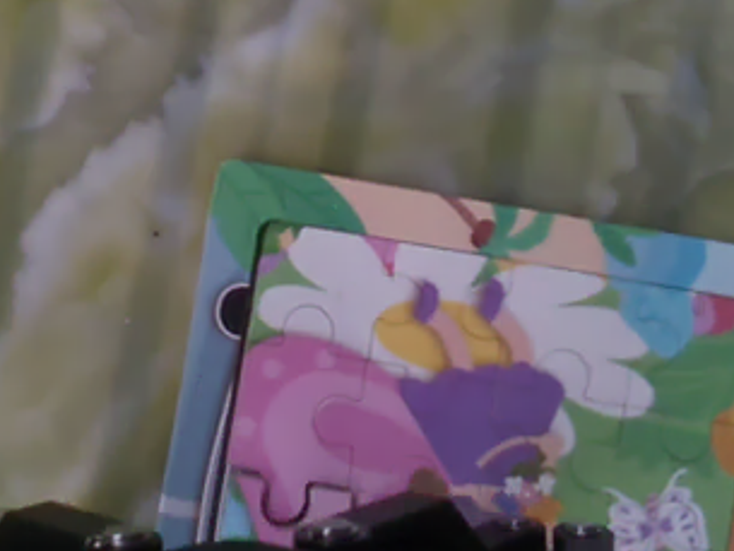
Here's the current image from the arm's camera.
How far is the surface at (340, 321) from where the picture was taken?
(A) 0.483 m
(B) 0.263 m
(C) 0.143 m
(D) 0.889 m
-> (B)
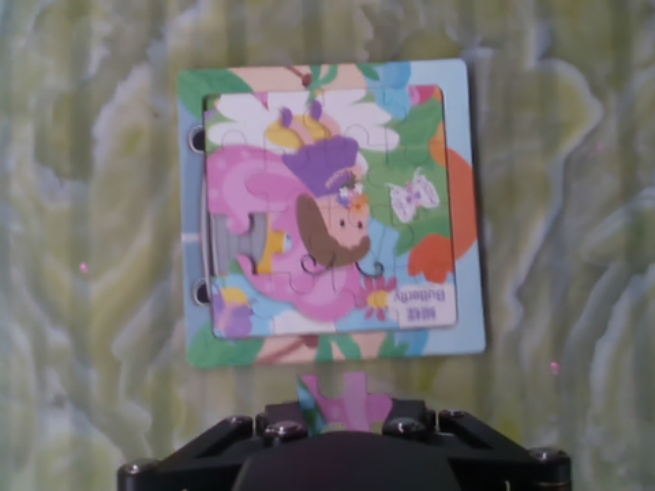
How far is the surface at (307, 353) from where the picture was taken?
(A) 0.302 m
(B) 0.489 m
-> (A)
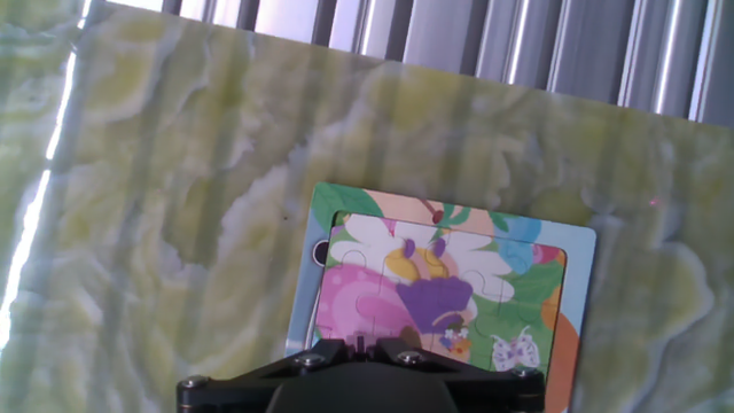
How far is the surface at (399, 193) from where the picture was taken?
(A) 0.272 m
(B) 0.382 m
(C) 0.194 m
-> (A)
